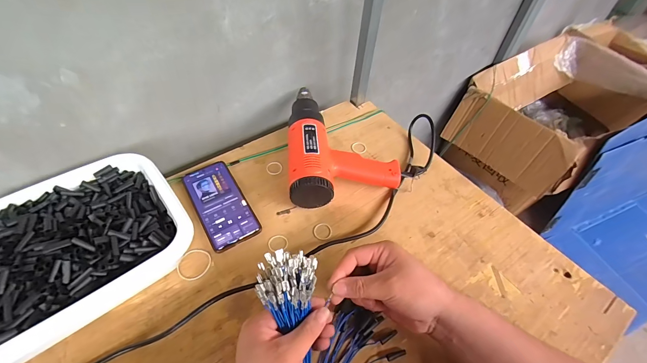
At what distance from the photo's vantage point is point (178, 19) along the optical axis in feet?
1.466

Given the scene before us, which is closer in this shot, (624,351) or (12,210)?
(12,210)

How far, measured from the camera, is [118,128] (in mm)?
493

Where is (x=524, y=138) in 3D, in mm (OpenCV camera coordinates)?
(730, -157, 1096)

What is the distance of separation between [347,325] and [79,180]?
435 millimetres

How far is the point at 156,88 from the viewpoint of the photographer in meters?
0.489

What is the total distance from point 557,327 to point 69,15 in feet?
2.463

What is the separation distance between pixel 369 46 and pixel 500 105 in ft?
2.586

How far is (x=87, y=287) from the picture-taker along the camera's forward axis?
1.132 feet

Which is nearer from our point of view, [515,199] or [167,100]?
[167,100]

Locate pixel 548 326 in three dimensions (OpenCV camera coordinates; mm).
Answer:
(303, 196, 407)

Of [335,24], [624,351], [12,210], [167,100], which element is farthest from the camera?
[624,351]

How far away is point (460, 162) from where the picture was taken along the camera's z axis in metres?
1.340

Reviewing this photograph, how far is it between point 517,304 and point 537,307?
2.6cm

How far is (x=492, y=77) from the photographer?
1.233 m

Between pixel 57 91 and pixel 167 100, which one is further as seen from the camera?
pixel 167 100

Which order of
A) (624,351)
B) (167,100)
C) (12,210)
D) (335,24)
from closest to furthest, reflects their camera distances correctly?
(12,210), (167,100), (335,24), (624,351)

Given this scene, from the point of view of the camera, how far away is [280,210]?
507 mm

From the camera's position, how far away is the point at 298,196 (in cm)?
47.6

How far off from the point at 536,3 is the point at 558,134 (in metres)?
0.570

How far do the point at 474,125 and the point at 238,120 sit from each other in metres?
0.960

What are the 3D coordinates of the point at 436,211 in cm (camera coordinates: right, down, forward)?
(19.6, 5.2, 52.1)

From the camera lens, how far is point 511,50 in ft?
4.198
